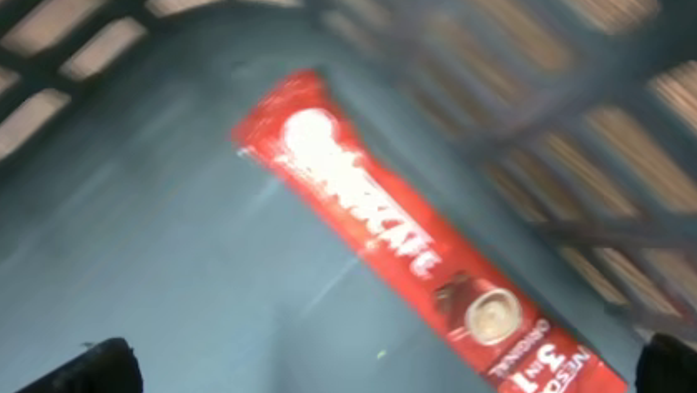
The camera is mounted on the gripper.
**How far does the spot at column 222, row 4 lie from the point of view of this shot? (in cm) Return JSON.**
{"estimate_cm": 17.4}

**I'd like the distance from the camera to the spot at column 315, row 275. (in cm) Return JSON.**
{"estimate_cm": 18.8}

**From this vantage point, how far off is the spot at column 113, row 382? (in cm) Return JSON.**
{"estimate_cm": 8.7}

**Tell me the distance between the camera and the spot at column 271, row 99. (in cm) Return JSON.**
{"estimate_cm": 18.9}

